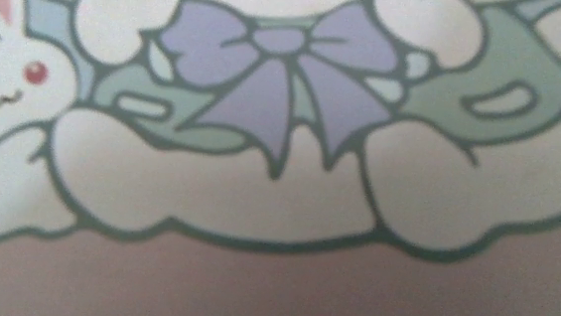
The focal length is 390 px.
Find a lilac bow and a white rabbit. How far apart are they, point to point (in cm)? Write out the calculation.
Lilac bow: at (230, 54), depth ≈ 5.2 cm
White rabbit: at (14, 80), depth ≈ 5.4 cm
Difference in the image plane ≈ 3.1 cm
Depth difference = 5.4 - 5.2 = 0.2 cm
Straight-line distance = √(difference in the image plane² + depth difference²) = √(3.1² + 0.2²) = 3.1 cm
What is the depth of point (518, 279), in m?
0.048
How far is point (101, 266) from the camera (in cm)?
5.2
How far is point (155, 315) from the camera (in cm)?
5.1
